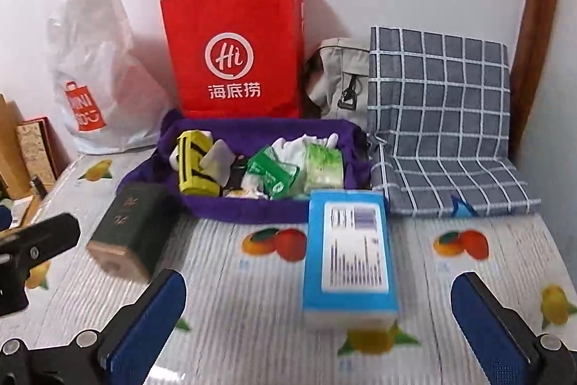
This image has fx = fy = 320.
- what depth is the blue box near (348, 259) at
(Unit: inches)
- 12.0 in
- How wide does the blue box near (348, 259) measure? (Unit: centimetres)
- 8.9 cm
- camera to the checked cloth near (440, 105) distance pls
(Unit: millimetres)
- 474 mm
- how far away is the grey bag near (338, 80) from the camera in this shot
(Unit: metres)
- 0.531 m
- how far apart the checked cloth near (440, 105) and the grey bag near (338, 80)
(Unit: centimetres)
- 18.1 cm
